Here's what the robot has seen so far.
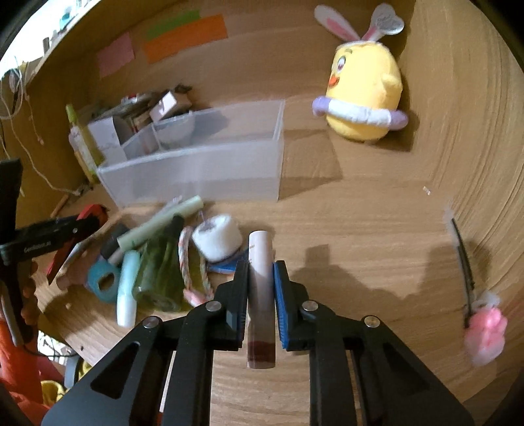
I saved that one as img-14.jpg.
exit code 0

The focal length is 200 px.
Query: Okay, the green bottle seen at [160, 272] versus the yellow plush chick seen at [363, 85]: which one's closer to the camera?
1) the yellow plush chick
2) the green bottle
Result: 2
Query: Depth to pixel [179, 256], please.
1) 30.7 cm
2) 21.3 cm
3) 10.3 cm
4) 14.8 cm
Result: 4
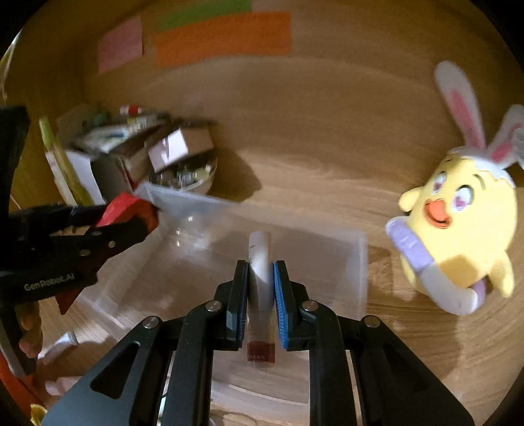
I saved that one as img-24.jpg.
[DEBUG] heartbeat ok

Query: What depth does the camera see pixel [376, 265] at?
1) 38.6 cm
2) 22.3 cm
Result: 2
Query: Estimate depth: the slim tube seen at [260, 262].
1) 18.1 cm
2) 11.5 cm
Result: 2
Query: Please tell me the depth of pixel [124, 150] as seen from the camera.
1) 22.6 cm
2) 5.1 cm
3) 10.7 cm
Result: 1
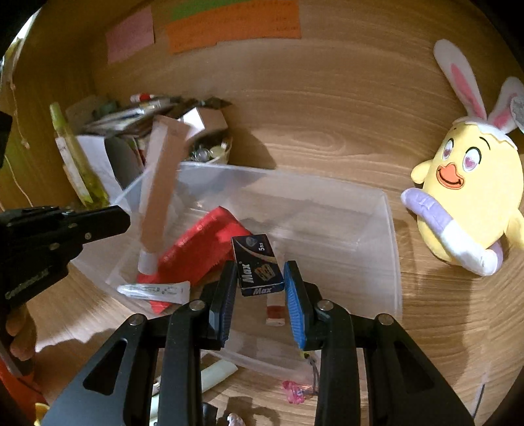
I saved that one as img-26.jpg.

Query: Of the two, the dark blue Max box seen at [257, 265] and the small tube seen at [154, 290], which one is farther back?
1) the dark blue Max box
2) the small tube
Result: 2
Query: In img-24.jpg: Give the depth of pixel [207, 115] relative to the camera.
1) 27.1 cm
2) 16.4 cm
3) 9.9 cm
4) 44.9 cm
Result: 1
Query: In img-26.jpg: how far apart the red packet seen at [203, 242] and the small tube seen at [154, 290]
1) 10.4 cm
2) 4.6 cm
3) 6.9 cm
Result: 3
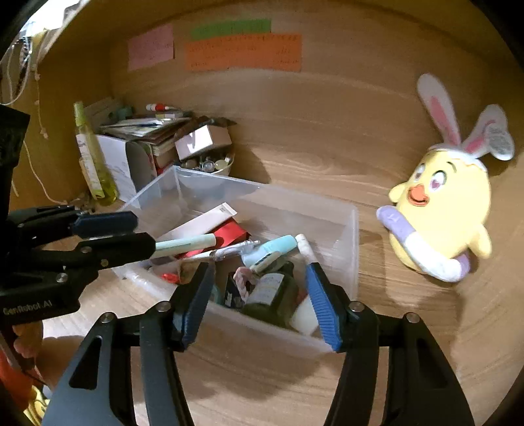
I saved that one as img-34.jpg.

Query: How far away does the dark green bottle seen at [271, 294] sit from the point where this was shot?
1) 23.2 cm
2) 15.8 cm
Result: 2
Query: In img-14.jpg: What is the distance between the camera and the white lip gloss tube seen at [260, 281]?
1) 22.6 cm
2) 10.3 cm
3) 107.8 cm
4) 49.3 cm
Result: 2
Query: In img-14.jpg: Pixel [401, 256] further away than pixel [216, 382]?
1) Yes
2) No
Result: 1
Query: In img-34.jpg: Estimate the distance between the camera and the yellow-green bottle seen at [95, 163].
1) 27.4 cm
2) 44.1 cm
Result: 1
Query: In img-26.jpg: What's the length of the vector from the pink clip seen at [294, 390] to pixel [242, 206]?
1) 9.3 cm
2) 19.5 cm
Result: 2
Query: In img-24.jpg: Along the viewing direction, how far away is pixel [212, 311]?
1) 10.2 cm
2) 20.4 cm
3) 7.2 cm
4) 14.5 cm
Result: 3
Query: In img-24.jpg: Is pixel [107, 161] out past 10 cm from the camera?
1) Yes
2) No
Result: 1
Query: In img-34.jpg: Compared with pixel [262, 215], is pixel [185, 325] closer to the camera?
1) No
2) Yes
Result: 2
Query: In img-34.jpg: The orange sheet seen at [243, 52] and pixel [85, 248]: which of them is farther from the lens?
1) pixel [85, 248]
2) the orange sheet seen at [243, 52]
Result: 2
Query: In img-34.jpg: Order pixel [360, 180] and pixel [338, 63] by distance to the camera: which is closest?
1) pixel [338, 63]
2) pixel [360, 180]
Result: 1
